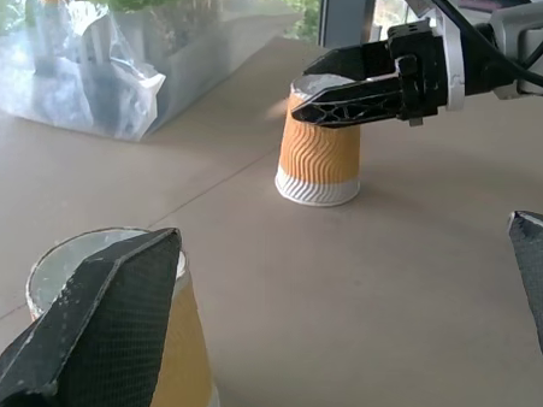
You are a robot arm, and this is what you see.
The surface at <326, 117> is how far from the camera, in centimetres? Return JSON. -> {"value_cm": 32.9}
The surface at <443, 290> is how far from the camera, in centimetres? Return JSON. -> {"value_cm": 28.4}
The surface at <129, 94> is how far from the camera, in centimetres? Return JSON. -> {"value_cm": 42.7}
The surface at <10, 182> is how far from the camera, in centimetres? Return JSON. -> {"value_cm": 39.7}
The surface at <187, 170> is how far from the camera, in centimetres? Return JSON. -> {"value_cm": 41.9}
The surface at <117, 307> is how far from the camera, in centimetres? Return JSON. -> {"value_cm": 7.2}
